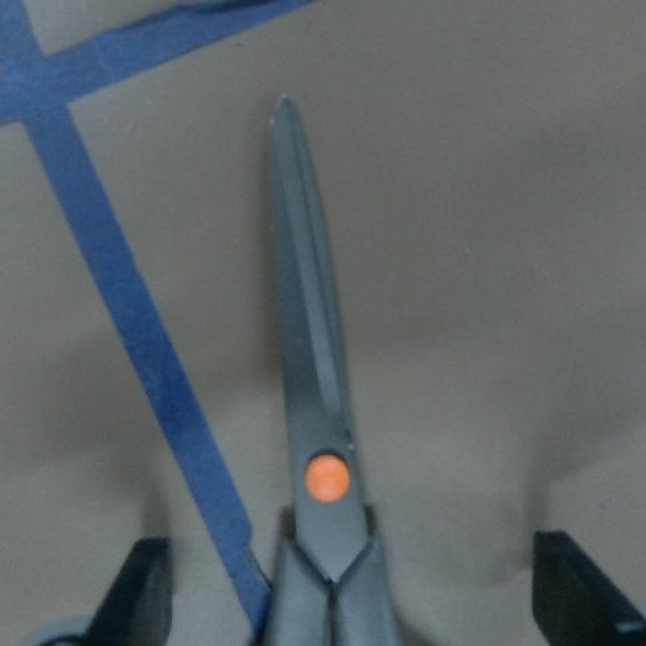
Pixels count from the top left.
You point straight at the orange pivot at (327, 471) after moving 1 centimeter left and 3 centimeters up.
